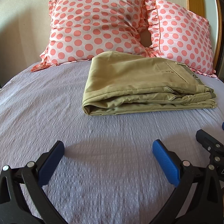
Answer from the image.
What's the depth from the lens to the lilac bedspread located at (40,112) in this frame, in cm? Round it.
That's 15 centimeters.

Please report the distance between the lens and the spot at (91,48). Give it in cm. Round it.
32 centimeters from the camera.

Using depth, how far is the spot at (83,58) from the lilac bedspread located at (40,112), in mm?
It comes to 273 millimeters.

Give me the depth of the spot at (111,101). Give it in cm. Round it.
Approximately 14 centimeters.

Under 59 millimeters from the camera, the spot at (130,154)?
No

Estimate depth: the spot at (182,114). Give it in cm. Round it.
Its depth is about 15 centimeters.

